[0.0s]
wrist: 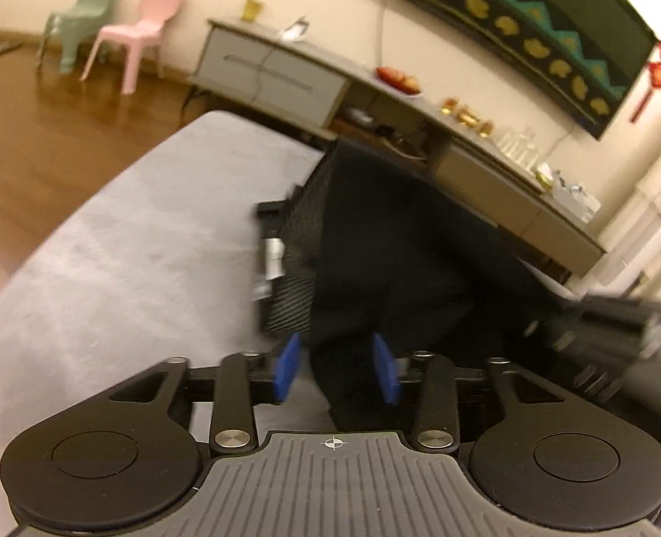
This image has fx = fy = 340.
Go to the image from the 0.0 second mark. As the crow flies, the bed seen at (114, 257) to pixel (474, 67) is one hundred seventy-four centimetres.
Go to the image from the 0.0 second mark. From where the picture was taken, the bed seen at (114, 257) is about twenty-one centimetres away.
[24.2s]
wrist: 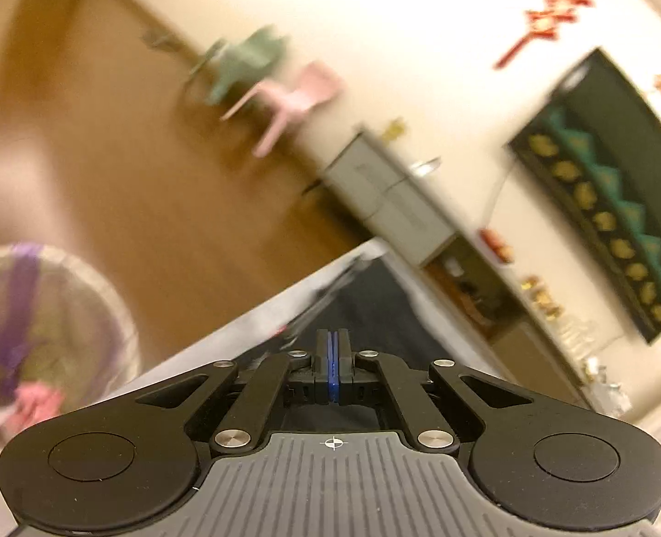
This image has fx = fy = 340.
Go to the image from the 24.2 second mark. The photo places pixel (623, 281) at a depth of one hundred thirty-one centimetres.
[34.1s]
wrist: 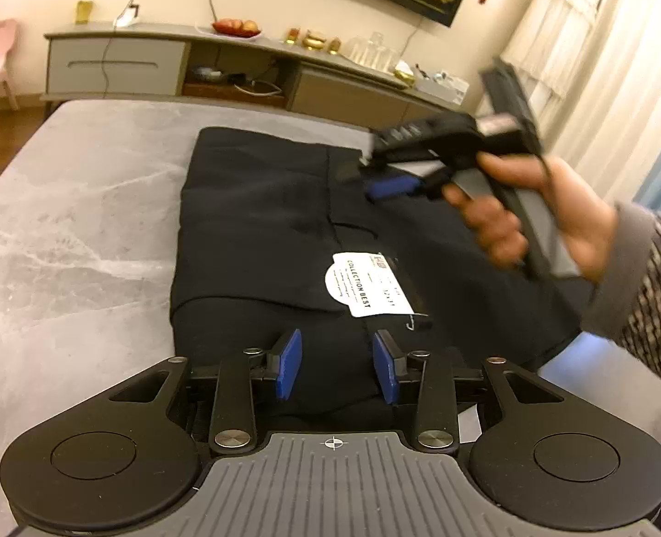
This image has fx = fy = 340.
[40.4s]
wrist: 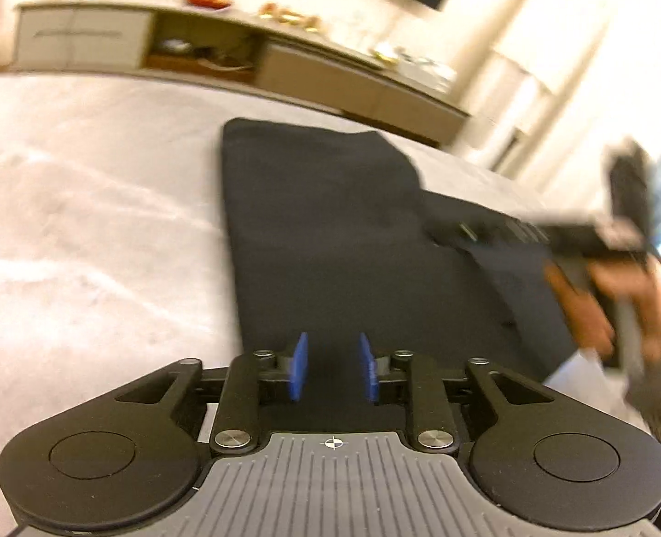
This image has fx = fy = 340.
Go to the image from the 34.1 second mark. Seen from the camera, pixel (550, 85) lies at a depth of one hundred sixty-one centimetres.
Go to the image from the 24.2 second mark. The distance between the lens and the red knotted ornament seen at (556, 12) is one hundred fourteen centimetres.
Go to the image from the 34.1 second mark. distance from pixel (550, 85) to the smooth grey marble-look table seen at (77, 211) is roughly two hundred thirty-eight centimetres
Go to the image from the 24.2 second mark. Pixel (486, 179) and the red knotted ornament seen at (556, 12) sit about one hundred eleven centimetres from each other.
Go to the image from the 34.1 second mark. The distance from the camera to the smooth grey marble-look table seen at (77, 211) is twenty-one centimetres.
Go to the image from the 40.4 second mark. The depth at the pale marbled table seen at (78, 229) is eighteen centimetres.
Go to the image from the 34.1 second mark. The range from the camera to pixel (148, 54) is one hundred one centimetres.
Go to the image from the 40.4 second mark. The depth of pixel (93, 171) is twenty-two centimetres.
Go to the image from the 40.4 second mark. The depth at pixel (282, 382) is nine centimetres.
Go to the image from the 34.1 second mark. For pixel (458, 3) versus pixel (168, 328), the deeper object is pixel (458, 3).
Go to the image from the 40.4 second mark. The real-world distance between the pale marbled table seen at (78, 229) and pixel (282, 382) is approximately eighteen centimetres.
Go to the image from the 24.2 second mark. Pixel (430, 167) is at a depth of one hundred fifty-eight centimetres.
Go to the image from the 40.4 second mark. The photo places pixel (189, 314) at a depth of eighteen centimetres.
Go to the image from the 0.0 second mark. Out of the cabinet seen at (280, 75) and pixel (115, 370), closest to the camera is pixel (115, 370).
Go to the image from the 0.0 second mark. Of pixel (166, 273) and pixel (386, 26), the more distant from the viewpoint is pixel (386, 26).
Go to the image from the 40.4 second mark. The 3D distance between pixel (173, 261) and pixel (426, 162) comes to forty-five centimetres.
